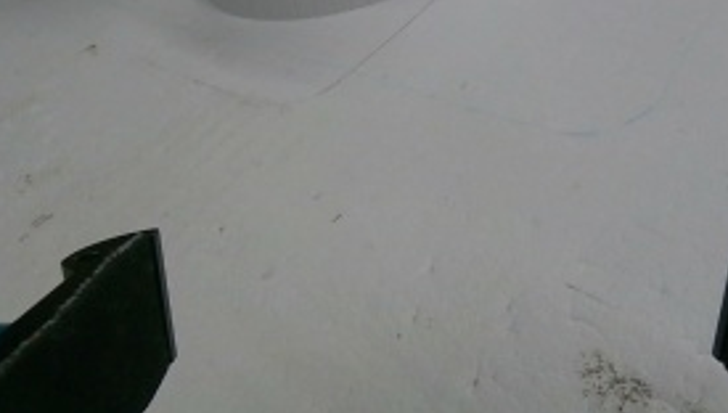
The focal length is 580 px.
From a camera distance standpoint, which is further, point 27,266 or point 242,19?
point 242,19

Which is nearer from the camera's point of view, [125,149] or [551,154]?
[551,154]

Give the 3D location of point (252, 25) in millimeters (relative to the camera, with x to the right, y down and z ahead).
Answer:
(-62, -101, 326)

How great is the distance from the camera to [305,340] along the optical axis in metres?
0.176

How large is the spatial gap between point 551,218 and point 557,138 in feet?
0.133

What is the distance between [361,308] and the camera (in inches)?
7.09

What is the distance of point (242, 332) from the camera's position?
182 millimetres

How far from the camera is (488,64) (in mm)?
259

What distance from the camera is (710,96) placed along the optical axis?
0.715 feet

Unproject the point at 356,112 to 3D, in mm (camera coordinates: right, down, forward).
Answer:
(-3, -41, 252)

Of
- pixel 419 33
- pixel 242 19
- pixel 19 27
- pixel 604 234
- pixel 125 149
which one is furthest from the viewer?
pixel 19 27

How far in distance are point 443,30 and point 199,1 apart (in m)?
0.164

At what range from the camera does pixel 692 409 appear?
0.140 m

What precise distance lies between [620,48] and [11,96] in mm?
312

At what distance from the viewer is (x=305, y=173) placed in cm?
23.0

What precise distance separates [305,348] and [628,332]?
3.68 inches

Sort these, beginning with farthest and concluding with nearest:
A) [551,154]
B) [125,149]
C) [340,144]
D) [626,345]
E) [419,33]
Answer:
1. [419,33]
2. [125,149]
3. [340,144]
4. [551,154]
5. [626,345]

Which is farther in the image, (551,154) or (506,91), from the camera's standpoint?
(506,91)

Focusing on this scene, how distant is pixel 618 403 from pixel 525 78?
14.7 centimetres

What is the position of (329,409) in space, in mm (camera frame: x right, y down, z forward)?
(-9, 56, 159)

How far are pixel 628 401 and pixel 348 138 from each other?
0.144 meters

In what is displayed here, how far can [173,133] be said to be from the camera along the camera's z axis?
0.266 metres

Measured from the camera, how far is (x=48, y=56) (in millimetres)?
344
